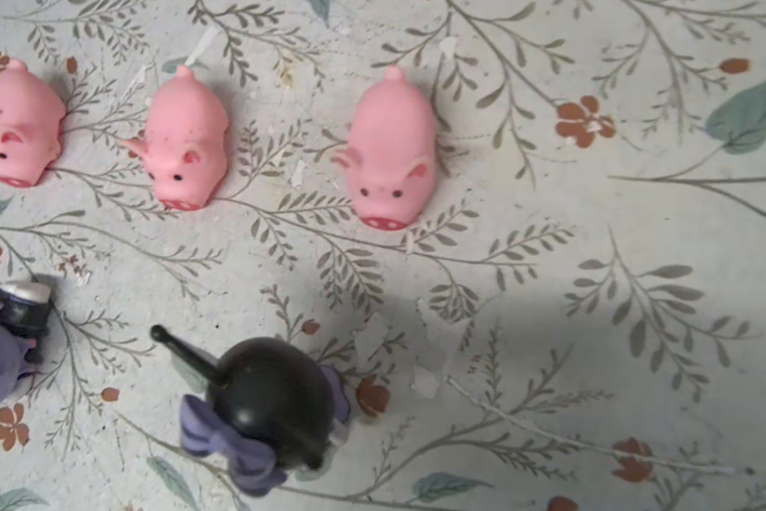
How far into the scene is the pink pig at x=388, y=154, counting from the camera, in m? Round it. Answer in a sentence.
The distance between the lens and the pink pig at x=388, y=154 is 0.16 metres.

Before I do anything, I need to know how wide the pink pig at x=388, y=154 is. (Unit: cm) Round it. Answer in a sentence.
Edge to edge, the pink pig at x=388, y=154 spans 3 centimetres.

